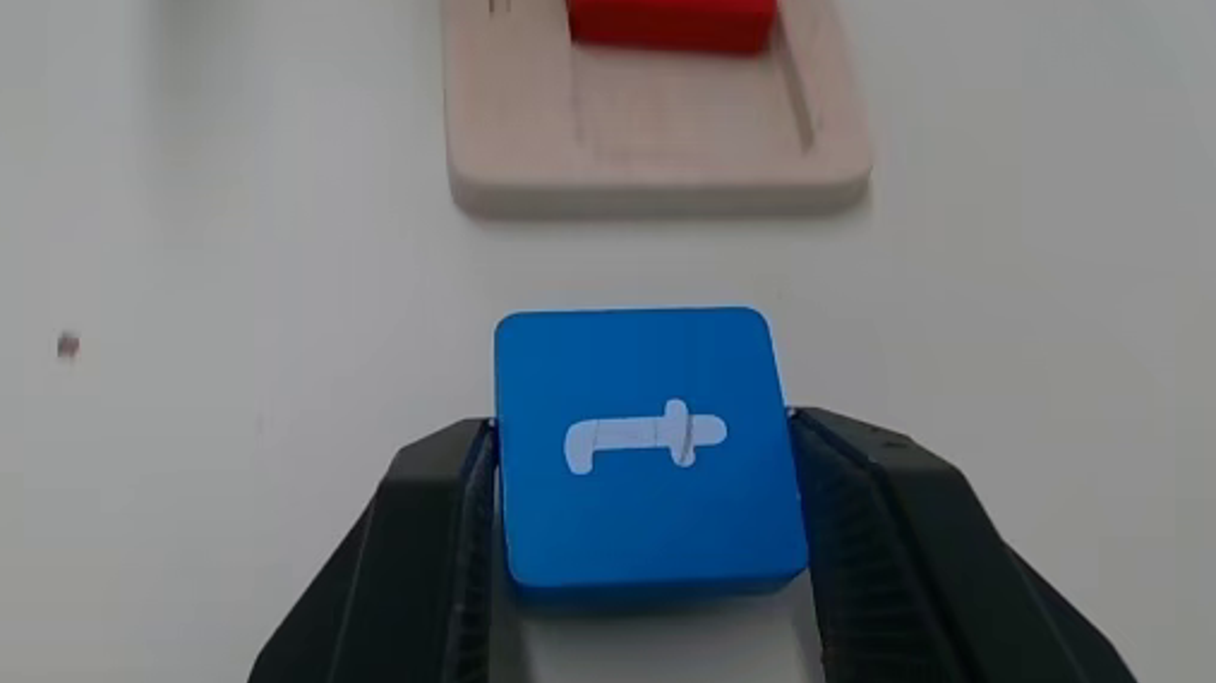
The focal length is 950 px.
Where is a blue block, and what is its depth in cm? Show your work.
Position in the image: (643, 442)
Edges: (641, 309), (659, 601)
Apparent span = sqrt((659 - 641)^2 + (601 - 309)^2) = 293 px
Real span: about 3.1 cm
Distance = focal length * real span / apparent span = 950 * 3.1 / 293 = 10.1 cm
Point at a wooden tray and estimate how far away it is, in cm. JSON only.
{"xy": [564, 130], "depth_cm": 13.9}
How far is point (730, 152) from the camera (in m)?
0.141
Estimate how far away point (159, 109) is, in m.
0.142
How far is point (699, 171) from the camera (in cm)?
13.8
